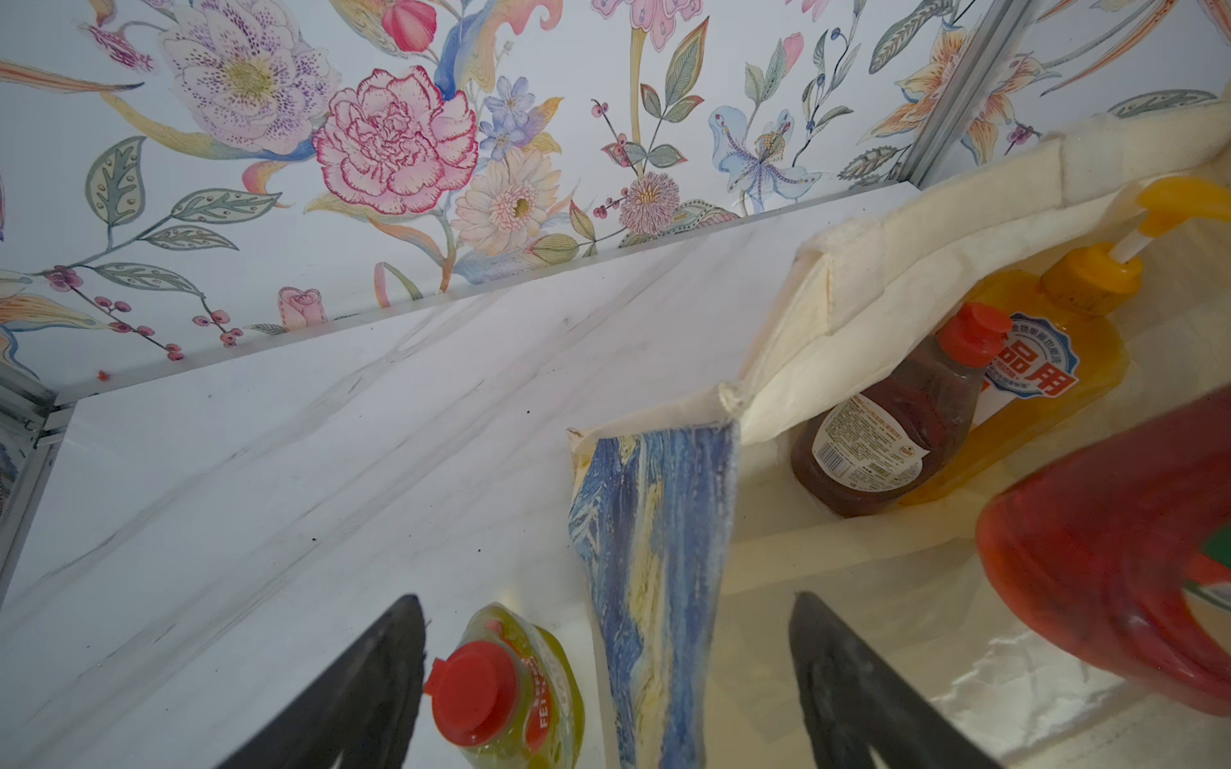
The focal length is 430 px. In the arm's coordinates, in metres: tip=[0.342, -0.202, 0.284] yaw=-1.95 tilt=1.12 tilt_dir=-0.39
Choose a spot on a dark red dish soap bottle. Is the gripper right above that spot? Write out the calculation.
Dark red dish soap bottle: at (878, 444)
Going straight down, the gripper lands at: (600, 695)
Error right in the picture ≈ 0.192 m
Error up in the picture ≈ 0.130 m
Picture right, in the arm's axes = (cos(yaw), sin(yaw)) = (cos(-1.95), sin(-1.95)) = (-0.370, -0.929)
Picture up, in the arm's axes = (-sin(yaw), cos(yaw)) = (0.929, -0.370)
Move = error right · picture right + error up · picture up = 0.192 · (-0.370, -0.929) + 0.130 · (0.929, -0.370) = (0.050, -0.226) m
New position = tip + move = (0.342, -0.202) + (0.050, -0.226) = (0.392, -0.428) m
Distance to move = √(0.050² + (-0.226)²) = 0.231 m
Lined up (within 0.02 m)? 0.231 ≥ 0.02, so no
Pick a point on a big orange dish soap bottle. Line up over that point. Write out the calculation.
Big orange dish soap bottle: at (1062, 364)
Going straight down, the gripper lands at: (600, 695)
Error right in the picture ≈ 0.254 m
Error up in the picture ≈ 0.132 m
Picture right, in the arm's axes = (cos(yaw), sin(yaw)) = (cos(-1.95), sin(-1.95)) = (-0.370, -0.929)
Picture up, in the arm's axes = (-sin(yaw), cos(yaw)) = (0.929, -0.370)
Move = error right · picture right + error up · picture up = 0.254 · (-0.370, -0.929) + 0.132 · (0.929, -0.370) = (0.029, -0.285) m
New position = tip + move = (0.342, -0.202) + (0.029, -0.285) = (0.371, -0.487) m
Distance to move = √(0.029² + (-0.285)²) = 0.286 m
Lined up already (within 0.02 m)? 0.286 ≥ 0.02, so no
